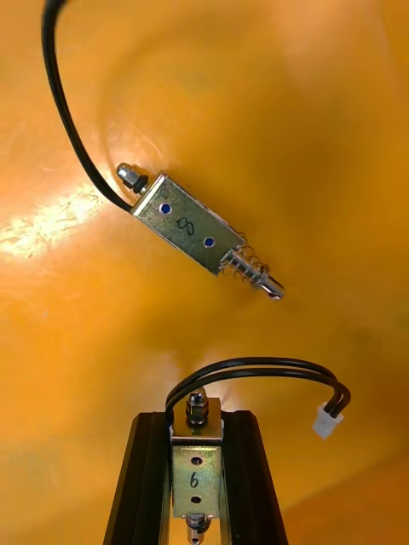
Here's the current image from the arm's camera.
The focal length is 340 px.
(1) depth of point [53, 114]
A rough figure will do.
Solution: 10 cm
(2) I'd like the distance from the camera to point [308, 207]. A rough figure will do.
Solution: 11 cm
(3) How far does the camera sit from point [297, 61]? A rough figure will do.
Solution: 10 cm
